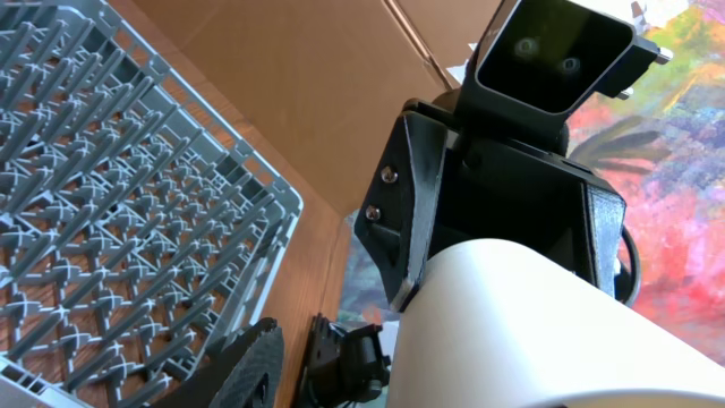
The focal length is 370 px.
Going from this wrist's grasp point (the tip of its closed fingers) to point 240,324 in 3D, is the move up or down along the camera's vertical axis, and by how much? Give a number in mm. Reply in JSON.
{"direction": "down", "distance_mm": 117}

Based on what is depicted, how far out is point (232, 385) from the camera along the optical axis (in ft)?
0.220

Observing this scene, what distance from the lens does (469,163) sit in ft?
0.559

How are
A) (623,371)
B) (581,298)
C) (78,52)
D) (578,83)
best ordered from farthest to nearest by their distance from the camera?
(78,52)
(578,83)
(581,298)
(623,371)

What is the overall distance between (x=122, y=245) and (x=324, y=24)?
0.631 meters

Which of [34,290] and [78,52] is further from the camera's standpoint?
[78,52]

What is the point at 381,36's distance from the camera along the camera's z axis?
836mm

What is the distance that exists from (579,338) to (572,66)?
11.7 centimetres

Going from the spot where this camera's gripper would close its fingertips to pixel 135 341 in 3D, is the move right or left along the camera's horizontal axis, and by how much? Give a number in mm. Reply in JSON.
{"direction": "left", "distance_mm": 254}

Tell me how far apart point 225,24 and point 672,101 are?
3.467 ft

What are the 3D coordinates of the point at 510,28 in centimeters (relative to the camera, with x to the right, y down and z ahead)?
(5.3, -6.4, 13.3)

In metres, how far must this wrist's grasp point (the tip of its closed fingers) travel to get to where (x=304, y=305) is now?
0.635

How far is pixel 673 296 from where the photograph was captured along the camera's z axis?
105.8 cm

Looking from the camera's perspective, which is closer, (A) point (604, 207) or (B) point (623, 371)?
(B) point (623, 371)

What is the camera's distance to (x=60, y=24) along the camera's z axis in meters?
0.494

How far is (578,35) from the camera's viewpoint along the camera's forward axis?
0.428 ft

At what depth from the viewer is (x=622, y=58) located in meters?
0.133

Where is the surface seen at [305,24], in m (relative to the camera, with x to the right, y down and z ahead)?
(-0.132, -0.411, 0.834)

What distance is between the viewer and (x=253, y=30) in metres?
0.847

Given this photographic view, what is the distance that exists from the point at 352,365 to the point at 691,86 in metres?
0.974

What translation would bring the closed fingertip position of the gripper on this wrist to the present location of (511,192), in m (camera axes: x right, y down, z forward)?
(0.071, -0.040, 0.078)

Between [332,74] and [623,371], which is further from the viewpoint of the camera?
[332,74]

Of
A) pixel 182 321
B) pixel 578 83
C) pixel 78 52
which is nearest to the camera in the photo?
pixel 578 83

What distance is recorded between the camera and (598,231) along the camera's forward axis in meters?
0.144

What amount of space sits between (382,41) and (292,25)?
208 millimetres

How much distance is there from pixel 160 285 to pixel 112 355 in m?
0.101

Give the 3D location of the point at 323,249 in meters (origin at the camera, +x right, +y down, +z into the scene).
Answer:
(-0.095, 0.106, 0.874)
